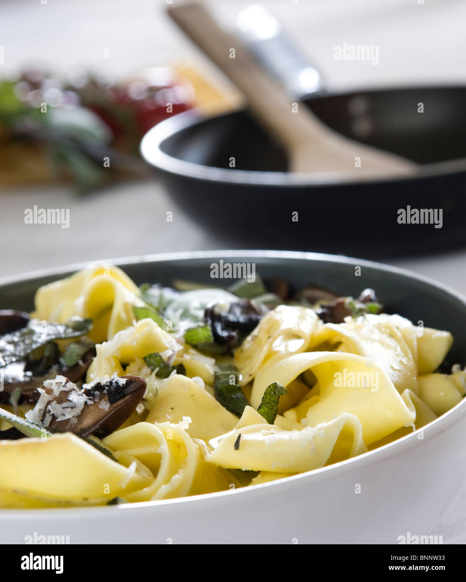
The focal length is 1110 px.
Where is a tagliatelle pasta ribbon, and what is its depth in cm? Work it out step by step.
Position in the image: (340, 395)
Opposite edges: (264, 365), (414, 415)
Size in the image = sqrt((414 - 264)^2 + (415 - 365)^2) = 158 px
True size ≈ 5.2 cm
Distance = focal length * true size / size in the image = 1110 * 5.2 / 158 = 36.5 cm
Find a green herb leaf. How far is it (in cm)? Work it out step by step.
Position in the image: (229, 390)
Opposite edges: (220, 365), (238, 415)
Size in the image = sqrt((238 - 220)^2 + (415 - 365)^2) = 53 px
True size ≈ 1.9 cm
Distance = focal length * true size / size in the image = 1110 * 1.9 / 53 = 39.8 cm
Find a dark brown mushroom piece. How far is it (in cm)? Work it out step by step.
Position in the image: (93, 405)
Opposite edges: (40, 418), (144, 392)
Size in the image = sqrt((144 - 40)^2 + (418 - 392)^2) = 107 px
True size ≈ 3.5 cm
Distance = focal length * true size / size in the image = 1110 * 3.5 / 107 = 36.3 cm
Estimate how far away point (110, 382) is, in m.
0.367
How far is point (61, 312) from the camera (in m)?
0.459
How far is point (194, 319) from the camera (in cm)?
43.8
